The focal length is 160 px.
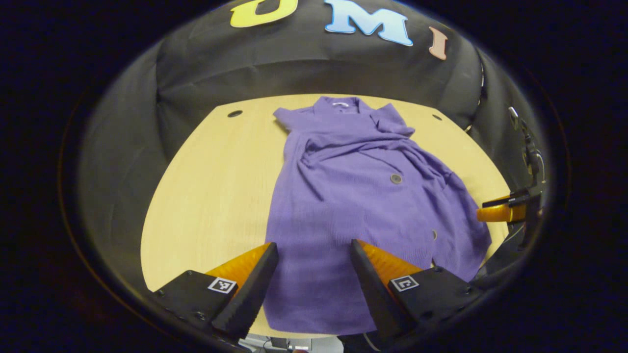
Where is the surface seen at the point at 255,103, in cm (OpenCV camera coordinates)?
(-24.9, -37.3, 56.4)

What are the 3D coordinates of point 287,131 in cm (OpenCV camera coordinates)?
(-6.8, -14.3, 38.6)

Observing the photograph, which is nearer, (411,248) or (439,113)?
(411,248)

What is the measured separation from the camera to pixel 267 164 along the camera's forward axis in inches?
11.98

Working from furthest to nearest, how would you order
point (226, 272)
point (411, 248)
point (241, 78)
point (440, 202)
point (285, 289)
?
point (241, 78) → point (440, 202) → point (411, 248) → point (285, 289) → point (226, 272)

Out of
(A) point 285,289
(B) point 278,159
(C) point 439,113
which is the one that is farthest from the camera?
(C) point 439,113

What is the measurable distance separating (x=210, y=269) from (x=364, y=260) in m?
0.216

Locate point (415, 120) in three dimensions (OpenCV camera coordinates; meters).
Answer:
(0.404, -0.270, 0.489)

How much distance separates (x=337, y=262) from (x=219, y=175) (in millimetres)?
286

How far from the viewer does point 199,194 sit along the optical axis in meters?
0.253

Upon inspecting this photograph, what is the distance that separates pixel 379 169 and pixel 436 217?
0.483ft

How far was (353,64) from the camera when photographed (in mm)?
478

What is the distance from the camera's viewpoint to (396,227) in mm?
194

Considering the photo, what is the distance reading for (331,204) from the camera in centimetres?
21.7

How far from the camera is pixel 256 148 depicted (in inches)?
13.40

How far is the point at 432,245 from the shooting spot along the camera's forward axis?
16.3cm

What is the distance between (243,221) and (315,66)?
0.688 meters

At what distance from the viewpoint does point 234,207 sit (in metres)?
0.237

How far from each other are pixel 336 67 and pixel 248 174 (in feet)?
2.004

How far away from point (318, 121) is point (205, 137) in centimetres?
36.1

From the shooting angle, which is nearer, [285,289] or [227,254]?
[285,289]

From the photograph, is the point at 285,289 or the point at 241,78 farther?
the point at 241,78

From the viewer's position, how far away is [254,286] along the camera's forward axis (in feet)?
0.230
